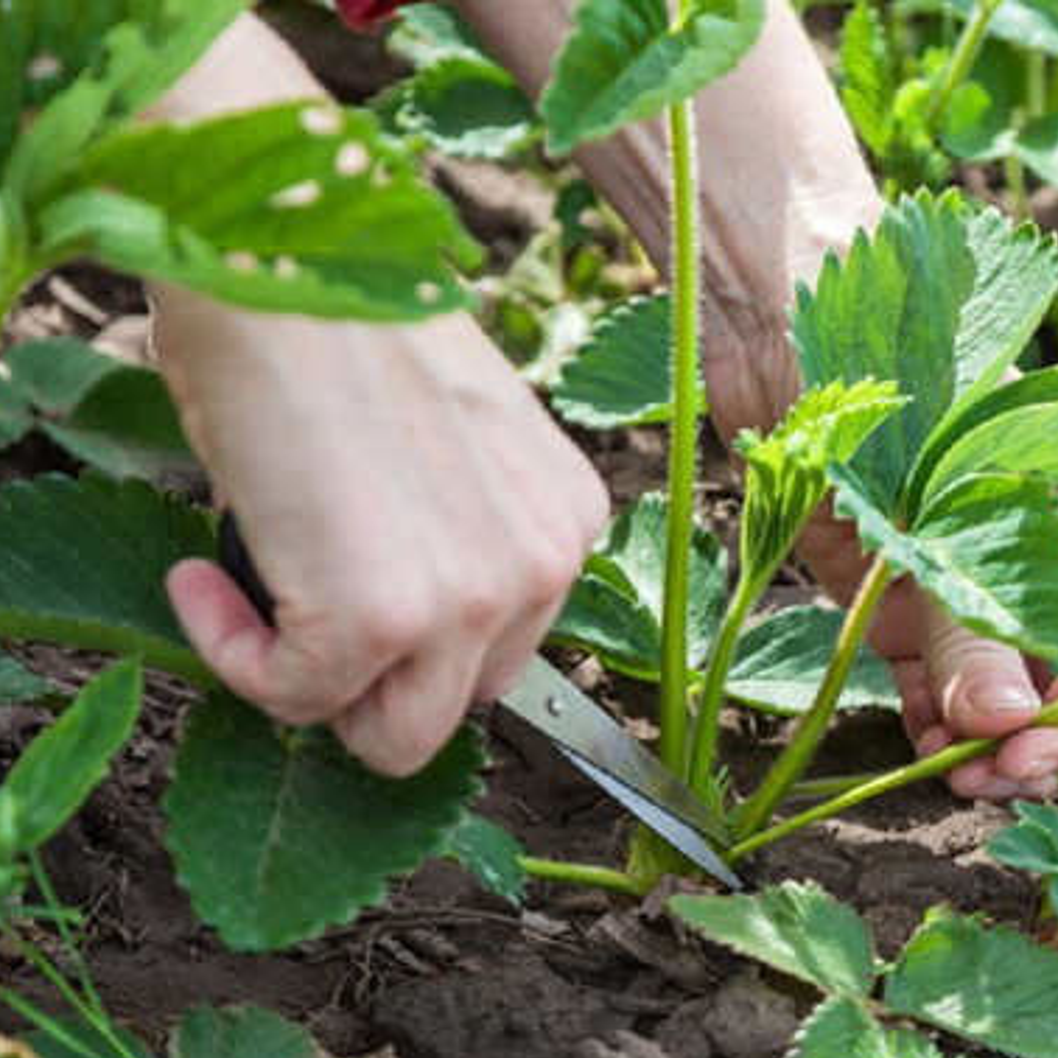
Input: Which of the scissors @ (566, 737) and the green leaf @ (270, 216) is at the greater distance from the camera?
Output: The scissors
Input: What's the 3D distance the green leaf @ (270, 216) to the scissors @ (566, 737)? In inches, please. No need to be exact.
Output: Roughly 7 in
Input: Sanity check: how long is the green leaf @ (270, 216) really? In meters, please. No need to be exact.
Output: Roughly 0.08 m
